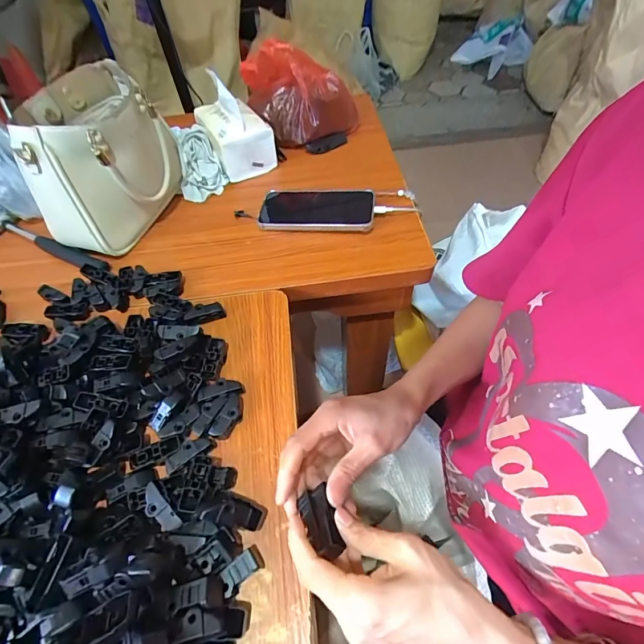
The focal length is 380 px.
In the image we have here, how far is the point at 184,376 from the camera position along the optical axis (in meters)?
0.393

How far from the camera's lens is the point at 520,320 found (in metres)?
0.270

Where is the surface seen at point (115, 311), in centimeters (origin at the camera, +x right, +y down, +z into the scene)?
(-25.6, -1.3, 47.2)

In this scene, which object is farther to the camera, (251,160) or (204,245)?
(251,160)

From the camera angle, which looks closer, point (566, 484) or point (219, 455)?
point (566, 484)

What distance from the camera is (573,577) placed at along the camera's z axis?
21.7 cm

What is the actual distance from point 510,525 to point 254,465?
0.732 ft

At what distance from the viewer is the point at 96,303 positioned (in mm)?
472

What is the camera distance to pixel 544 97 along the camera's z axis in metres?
1.639

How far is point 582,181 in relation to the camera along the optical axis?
23.6cm

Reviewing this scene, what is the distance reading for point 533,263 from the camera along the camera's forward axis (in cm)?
27.6

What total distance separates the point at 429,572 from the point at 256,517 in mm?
153

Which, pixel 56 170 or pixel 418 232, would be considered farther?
pixel 418 232

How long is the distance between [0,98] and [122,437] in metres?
1.301

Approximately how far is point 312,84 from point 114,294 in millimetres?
428

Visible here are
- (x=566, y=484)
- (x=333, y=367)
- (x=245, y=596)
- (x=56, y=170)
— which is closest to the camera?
(x=566, y=484)

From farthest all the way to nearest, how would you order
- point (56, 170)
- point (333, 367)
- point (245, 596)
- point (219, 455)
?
1. point (333, 367)
2. point (56, 170)
3. point (219, 455)
4. point (245, 596)

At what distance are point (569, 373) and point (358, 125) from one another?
60.4 cm

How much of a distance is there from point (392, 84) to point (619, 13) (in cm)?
98.4

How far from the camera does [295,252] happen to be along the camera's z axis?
0.530 meters

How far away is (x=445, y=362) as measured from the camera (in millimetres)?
354

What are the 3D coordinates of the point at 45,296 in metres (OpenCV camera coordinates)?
(-0.349, -0.033, 0.481)

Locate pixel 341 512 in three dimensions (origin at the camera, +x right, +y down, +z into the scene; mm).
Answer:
(14, 138, 277)
